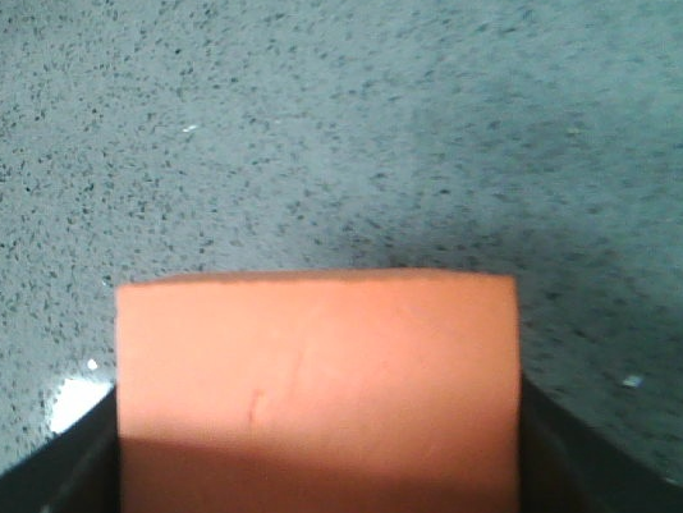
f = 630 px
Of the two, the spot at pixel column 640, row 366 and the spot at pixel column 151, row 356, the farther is the spot at pixel column 640, row 366.
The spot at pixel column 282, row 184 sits 0.234 meters from the camera.
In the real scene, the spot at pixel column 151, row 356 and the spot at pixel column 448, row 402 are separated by 0.042 meters, point to point.
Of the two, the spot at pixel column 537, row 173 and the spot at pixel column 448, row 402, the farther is the spot at pixel column 537, row 173.
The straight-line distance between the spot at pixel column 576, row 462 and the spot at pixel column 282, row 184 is 0.172 meters.
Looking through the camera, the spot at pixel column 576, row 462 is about 0.078 meters away.
